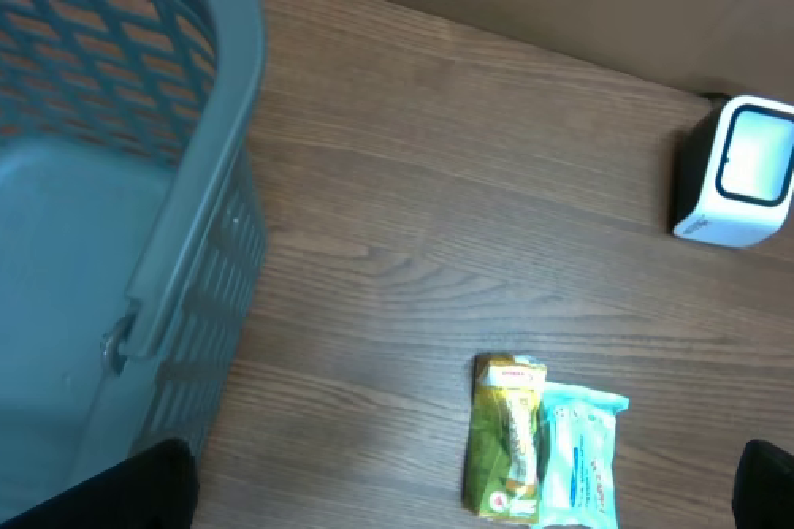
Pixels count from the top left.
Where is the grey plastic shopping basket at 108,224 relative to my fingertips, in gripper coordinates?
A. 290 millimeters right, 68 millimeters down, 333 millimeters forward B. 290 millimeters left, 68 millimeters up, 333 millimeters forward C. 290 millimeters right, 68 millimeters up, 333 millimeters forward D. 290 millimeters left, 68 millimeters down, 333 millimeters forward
D. 290 millimeters left, 68 millimeters down, 333 millimeters forward
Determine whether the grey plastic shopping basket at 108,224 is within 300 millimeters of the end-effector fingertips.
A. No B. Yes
A. No
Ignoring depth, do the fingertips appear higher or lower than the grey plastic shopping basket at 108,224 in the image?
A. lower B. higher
A. lower
